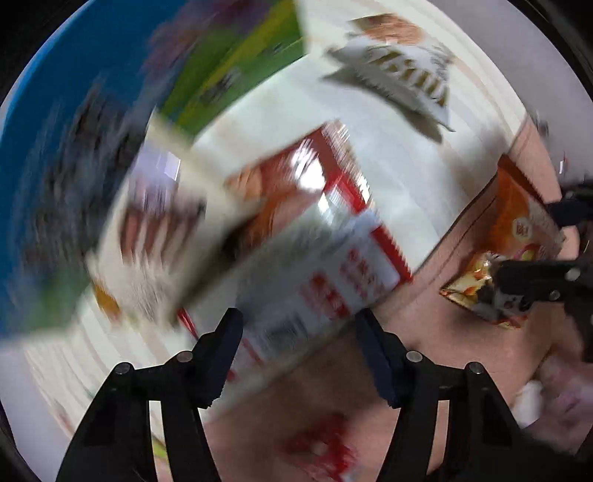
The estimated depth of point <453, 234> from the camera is 109 mm.
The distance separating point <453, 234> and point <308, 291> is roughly 89 mm.
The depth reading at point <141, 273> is 114 mm.
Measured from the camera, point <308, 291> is 110 mm away.
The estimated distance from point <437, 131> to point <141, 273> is 202 mm.
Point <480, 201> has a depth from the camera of 106 mm.
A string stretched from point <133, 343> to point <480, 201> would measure 259 mm.
